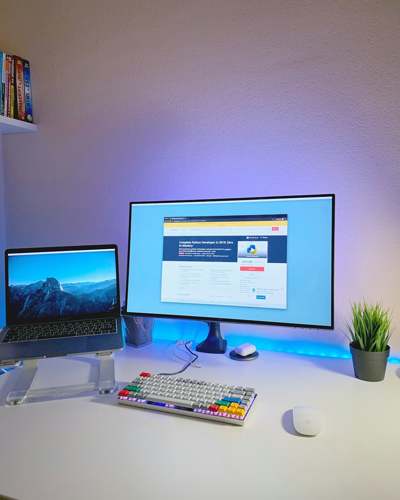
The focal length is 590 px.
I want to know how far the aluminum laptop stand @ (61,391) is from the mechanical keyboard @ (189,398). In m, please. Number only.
0.35

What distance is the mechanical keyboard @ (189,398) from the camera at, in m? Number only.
1.43

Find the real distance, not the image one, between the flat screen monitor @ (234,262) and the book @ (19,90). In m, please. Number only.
1.05

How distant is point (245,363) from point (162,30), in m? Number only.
1.11

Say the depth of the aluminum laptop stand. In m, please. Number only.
1.53

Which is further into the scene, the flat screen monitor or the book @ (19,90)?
book

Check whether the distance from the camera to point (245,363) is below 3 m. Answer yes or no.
yes

